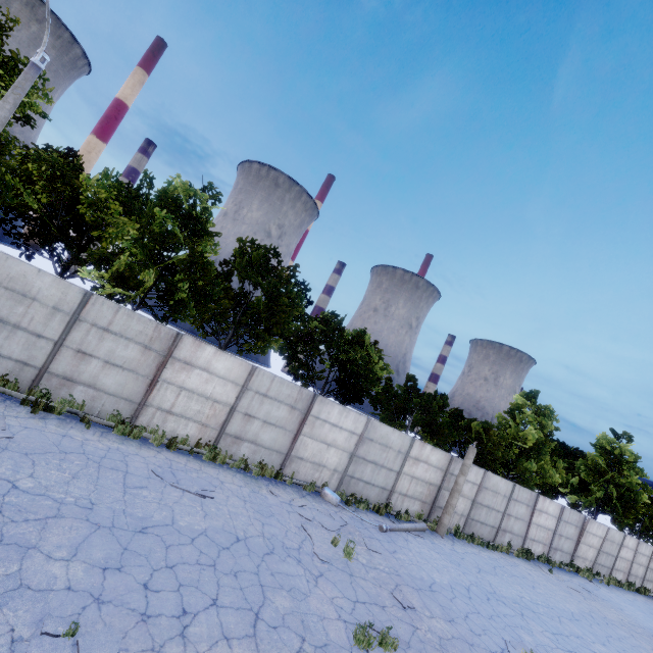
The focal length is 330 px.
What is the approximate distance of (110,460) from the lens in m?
8.92

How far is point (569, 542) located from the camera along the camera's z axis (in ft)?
74.5

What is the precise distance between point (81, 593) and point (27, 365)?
8.09 metres

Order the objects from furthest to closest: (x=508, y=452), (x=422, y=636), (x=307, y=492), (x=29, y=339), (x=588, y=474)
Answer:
(x=588, y=474), (x=508, y=452), (x=307, y=492), (x=29, y=339), (x=422, y=636)

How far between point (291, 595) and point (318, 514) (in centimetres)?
484

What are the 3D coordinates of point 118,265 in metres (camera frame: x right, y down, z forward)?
(-8.40, -2.46, 13.21)

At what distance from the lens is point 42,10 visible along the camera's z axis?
201ft

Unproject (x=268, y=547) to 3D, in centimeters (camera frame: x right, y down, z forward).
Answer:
(-150, 573, 848)

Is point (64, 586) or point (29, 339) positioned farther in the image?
point (29, 339)

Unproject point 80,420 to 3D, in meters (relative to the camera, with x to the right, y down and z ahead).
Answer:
(-7.68, 2.94, 10.17)

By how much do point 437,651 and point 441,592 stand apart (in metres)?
3.27

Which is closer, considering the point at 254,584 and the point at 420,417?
the point at 254,584

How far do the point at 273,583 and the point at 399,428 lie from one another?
1853 centimetres

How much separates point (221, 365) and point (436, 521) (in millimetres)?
14105

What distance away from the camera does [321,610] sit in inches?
281

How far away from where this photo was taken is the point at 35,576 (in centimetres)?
493

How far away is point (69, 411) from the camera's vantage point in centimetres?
1042

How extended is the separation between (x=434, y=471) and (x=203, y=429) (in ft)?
39.6

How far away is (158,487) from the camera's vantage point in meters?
8.77

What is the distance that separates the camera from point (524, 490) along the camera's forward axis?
2069 cm

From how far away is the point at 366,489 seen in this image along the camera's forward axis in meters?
15.6

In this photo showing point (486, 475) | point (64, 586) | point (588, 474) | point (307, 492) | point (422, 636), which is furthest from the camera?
point (588, 474)
